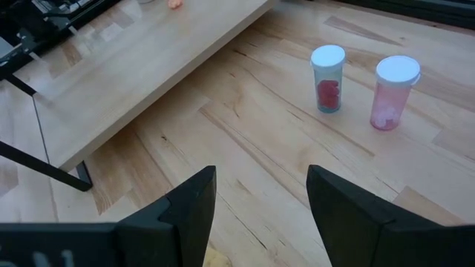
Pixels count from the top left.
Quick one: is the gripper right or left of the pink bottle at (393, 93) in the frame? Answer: left
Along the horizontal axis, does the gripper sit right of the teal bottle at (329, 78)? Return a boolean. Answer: false
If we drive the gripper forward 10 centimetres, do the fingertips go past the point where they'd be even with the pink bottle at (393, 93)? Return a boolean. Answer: true
